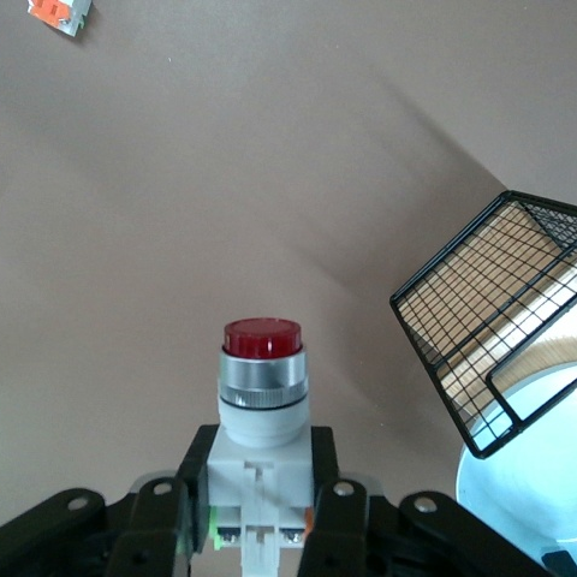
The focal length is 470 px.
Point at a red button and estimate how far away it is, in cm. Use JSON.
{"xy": [250, 337], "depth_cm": 13.4}
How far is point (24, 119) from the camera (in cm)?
43.5
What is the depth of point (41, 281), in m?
0.486
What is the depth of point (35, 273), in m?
0.483
